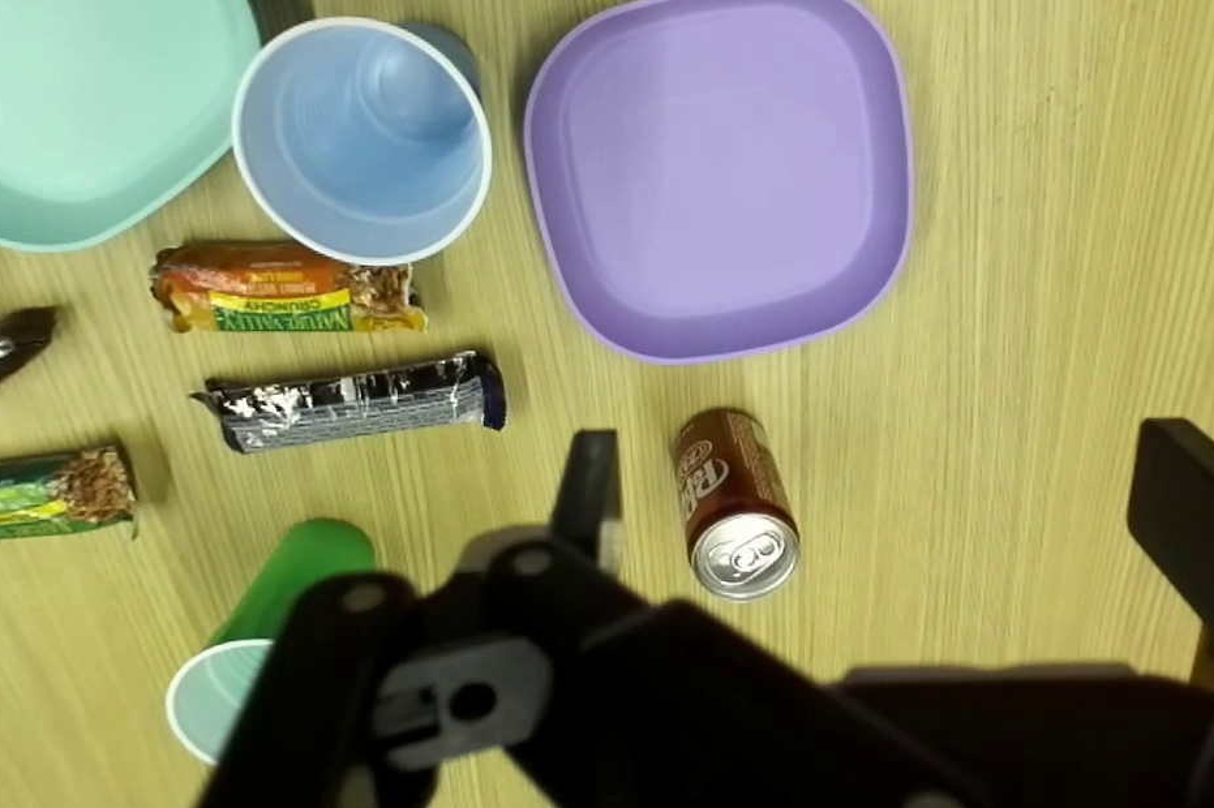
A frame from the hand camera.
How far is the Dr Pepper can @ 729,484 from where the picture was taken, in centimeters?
49.1
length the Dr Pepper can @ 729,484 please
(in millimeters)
112
